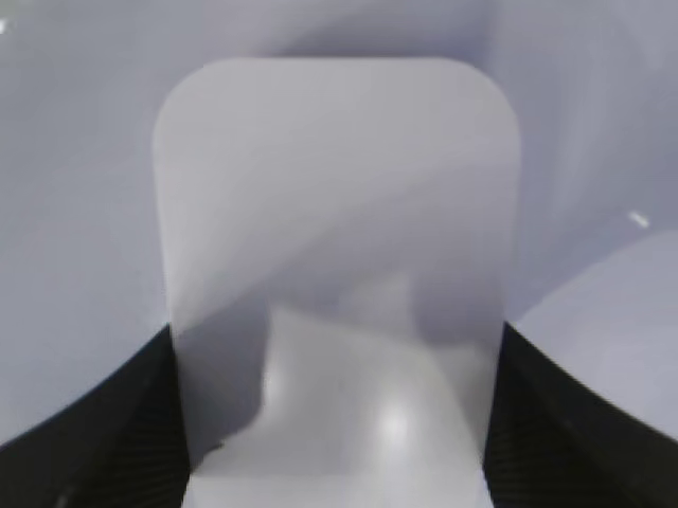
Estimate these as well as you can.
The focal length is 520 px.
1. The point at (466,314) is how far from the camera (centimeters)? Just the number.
9.7
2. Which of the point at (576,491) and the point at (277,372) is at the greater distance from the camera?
point at (277,372)
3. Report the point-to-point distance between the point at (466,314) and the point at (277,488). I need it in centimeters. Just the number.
5.3
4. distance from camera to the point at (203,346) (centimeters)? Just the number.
9.8
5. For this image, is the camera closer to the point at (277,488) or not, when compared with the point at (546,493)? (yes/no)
No.
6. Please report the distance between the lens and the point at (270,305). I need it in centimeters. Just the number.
9.6
